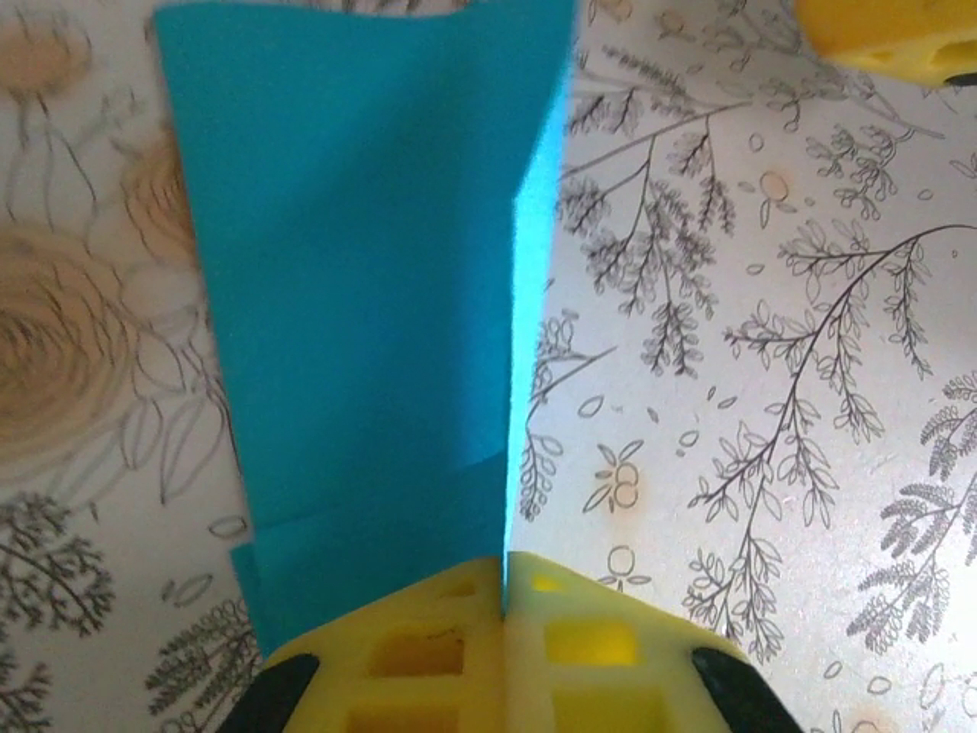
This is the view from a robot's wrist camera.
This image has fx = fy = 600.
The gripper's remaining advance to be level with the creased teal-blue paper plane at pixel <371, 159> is 5.4 cm.
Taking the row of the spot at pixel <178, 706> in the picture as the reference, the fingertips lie above it.
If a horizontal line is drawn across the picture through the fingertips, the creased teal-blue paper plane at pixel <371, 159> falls above it.
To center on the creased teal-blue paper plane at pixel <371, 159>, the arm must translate left.
